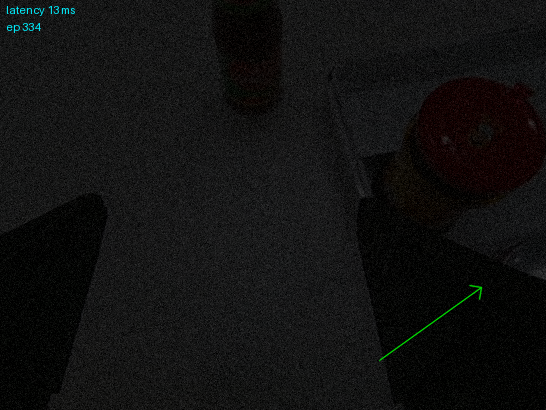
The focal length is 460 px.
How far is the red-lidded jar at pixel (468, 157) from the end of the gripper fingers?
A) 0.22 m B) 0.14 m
B
